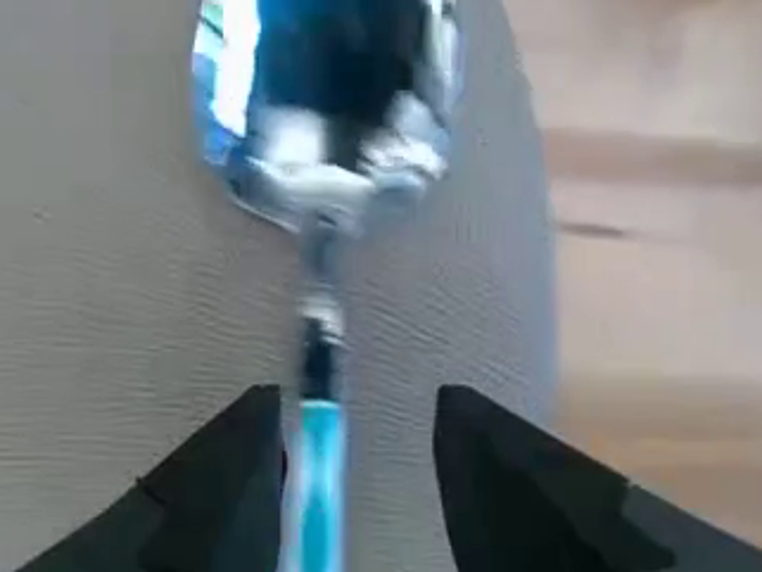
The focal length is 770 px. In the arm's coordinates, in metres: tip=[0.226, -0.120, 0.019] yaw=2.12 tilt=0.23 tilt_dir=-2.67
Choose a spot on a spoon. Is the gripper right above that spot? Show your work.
Spoon: at (324, 77)
Where the gripper would land: (351, 364)
Offset right in the image ≈ -0.006 m
Offset up in the image ≈ 0.052 m
Image right, in the arm's axes = (cos(yaw), sin(yaw)) = (cos(2.12), sin(2.12)) = (-0.522, 0.853)
Image up, in the arm's axes = (-sin(yaw), cos(yaw)) = (-0.853, -0.522)
Move = offset right · image right + offset up · image up = -0.006 · (-0.522, 0.853) + 0.052 · (-0.853, -0.522) = (-0.041, -0.032) m
Goal = tip + move = (0.226, -0.120) + (-0.041, -0.032) = (0.185, -0.152) m
Length of the move = √((-0.041)² + (-0.032)²) = 0.052 m
Lined up (within 0.02 m)? 0.052 ≥ 0.02, so no
